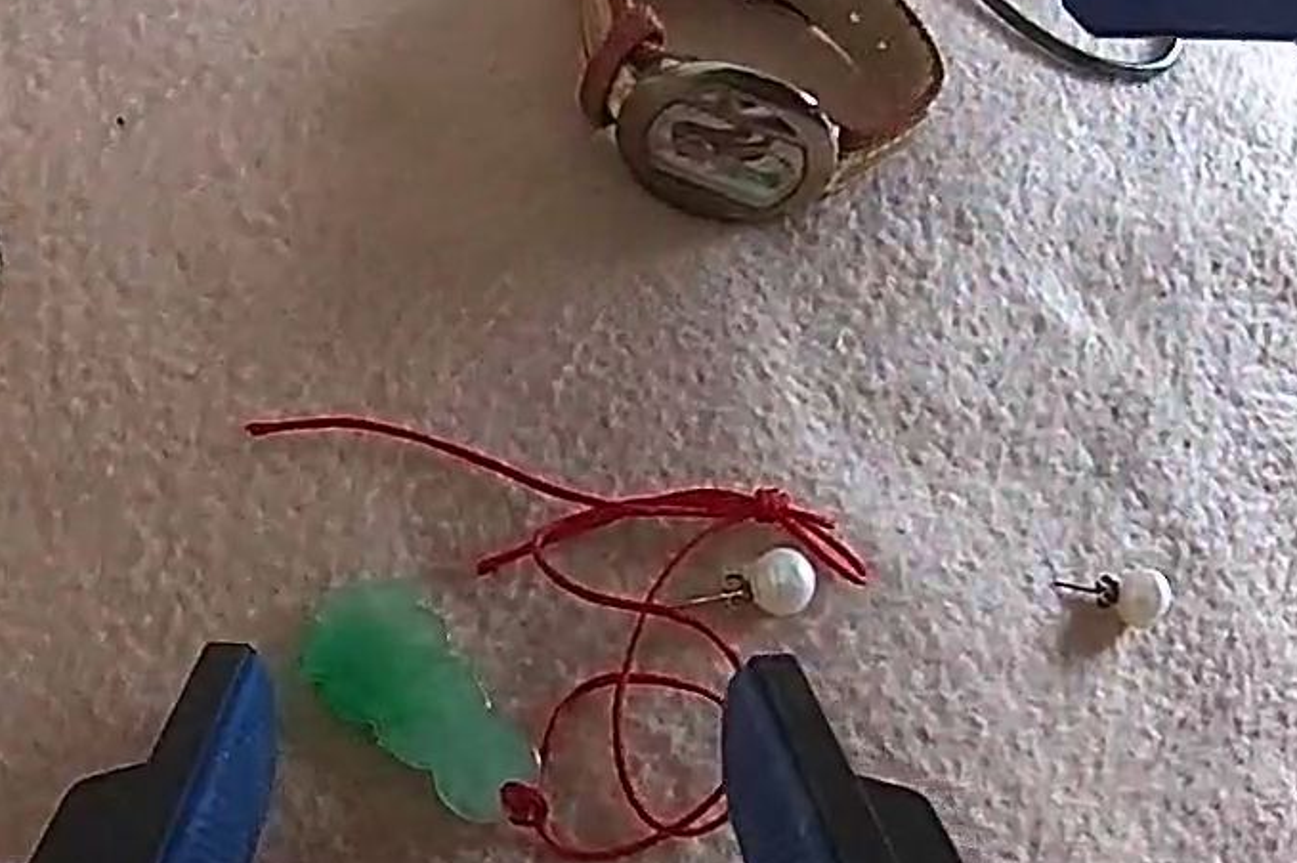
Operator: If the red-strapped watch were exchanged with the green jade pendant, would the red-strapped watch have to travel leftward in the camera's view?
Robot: yes
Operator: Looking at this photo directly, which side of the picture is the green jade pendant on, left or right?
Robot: left
